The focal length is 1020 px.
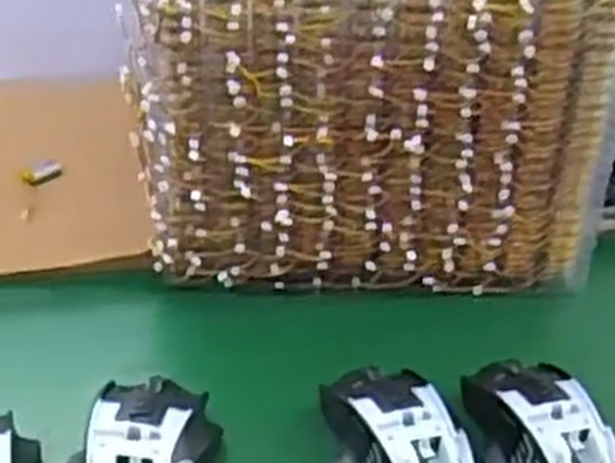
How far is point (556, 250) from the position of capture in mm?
732

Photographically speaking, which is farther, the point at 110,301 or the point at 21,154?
the point at 21,154

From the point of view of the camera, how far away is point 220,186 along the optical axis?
0.683m

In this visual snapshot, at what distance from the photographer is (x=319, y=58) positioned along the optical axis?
64.2cm

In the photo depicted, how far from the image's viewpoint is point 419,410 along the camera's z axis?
0.563 metres

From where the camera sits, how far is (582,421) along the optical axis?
0.570 m

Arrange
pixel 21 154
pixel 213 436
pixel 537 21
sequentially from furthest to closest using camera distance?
1. pixel 21 154
2. pixel 537 21
3. pixel 213 436

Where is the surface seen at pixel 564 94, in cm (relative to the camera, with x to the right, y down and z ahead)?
(16.4, -8.7, 66.8)

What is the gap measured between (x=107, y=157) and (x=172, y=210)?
149 millimetres

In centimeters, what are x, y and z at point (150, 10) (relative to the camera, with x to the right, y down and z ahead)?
(-9.3, -13.0, 61.3)

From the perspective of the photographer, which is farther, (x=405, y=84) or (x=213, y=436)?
(x=405, y=84)

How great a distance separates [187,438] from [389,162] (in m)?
0.237

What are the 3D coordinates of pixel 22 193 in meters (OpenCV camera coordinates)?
(-0.222, -0.030, 0.795)

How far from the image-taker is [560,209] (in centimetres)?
71.9

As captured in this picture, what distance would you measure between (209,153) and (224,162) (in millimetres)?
12

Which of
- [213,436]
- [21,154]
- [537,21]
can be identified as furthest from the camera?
[21,154]

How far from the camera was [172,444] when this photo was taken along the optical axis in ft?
1.748

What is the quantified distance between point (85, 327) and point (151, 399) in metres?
0.121

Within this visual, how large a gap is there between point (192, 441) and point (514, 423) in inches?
7.08

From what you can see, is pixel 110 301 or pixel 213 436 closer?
pixel 213 436

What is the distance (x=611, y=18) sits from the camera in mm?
648

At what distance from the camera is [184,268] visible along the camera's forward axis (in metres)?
0.687

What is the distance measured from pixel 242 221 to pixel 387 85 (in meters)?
0.132
